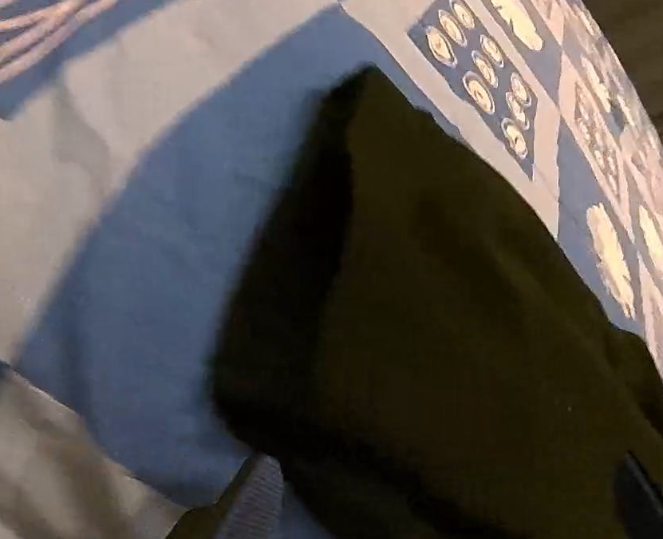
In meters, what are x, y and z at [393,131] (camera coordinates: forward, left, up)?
(0.197, -0.024, 0.058)

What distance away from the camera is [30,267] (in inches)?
4.19

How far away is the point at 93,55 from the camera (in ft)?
0.43

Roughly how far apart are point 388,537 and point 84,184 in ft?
0.45

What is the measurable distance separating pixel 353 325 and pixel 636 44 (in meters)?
3.13

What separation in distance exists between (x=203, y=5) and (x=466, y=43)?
0.831 ft

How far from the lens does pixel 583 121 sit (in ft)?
1.83

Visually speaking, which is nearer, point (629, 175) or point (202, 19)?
point (202, 19)

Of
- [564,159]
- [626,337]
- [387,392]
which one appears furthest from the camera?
[564,159]

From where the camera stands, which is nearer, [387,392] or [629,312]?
[387,392]

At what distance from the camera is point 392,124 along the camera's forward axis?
0.20 metres

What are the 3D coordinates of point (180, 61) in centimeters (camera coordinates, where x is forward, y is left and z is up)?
(15.9, 5.7, 7.4)

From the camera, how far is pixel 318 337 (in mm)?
144

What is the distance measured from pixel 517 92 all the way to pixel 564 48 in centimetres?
36.7

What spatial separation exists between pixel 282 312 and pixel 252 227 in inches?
1.23

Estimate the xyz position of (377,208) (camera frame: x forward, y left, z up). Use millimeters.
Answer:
(173, -16, 22)

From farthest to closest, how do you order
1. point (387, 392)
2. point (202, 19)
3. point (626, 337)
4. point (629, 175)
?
point (629, 175)
point (626, 337)
point (202, 19)
point (387, 392)

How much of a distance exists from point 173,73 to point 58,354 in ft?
0.33

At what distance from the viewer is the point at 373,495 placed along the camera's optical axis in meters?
0.14

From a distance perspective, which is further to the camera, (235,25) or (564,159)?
(564,159)

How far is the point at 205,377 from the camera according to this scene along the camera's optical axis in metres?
0.13

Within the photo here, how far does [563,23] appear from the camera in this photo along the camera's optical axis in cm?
73.5

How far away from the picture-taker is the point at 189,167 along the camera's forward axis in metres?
0.15
